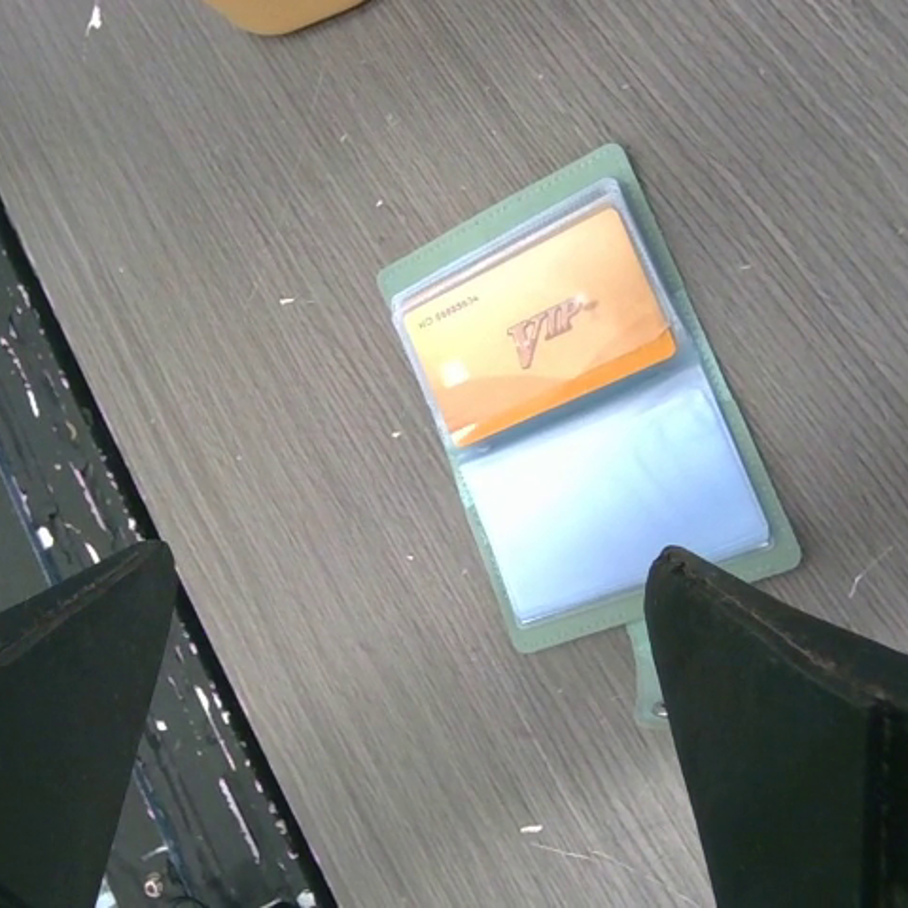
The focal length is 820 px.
With the gripper opened to 14 cm, will the orange credit card fit between the fingers? (Y/N)

Y

What's the distance from my viewpoint to the orange credit card in centimetres? Just the number.

28.5

What's the real length of the orange credit card, longest dimension in centimetres? Just the number.

8.4

